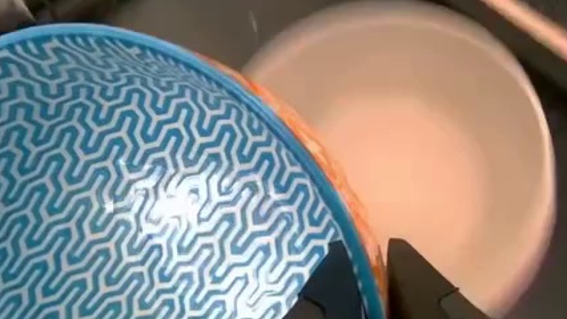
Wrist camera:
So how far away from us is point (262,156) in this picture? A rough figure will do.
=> It's 13 cm away.
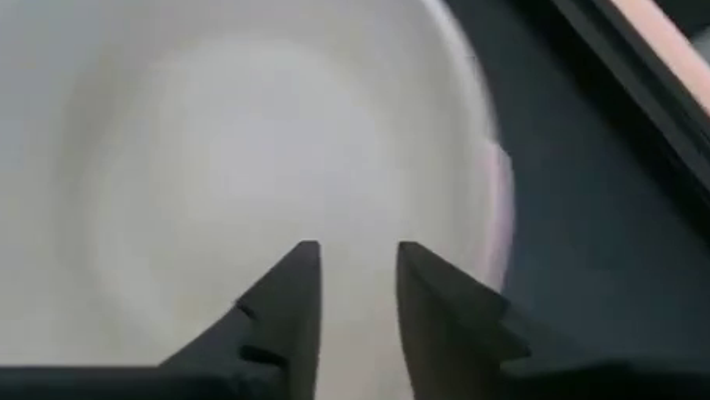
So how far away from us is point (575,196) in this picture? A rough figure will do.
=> It's 23 cm away.
